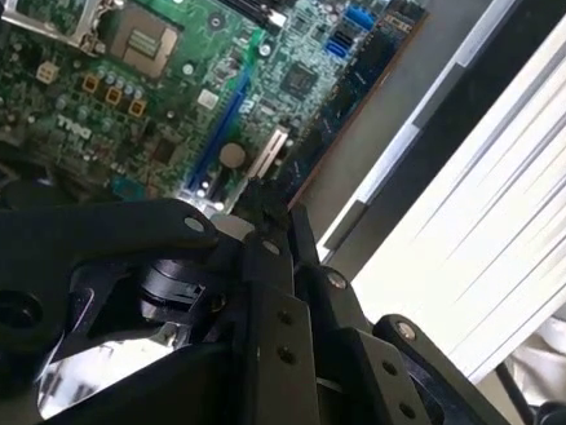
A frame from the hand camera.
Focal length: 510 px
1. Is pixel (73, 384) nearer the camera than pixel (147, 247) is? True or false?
False.
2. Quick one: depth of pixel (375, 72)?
373 mm.
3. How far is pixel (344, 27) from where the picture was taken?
364 mm.
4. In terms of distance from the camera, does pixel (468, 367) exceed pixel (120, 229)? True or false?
True.
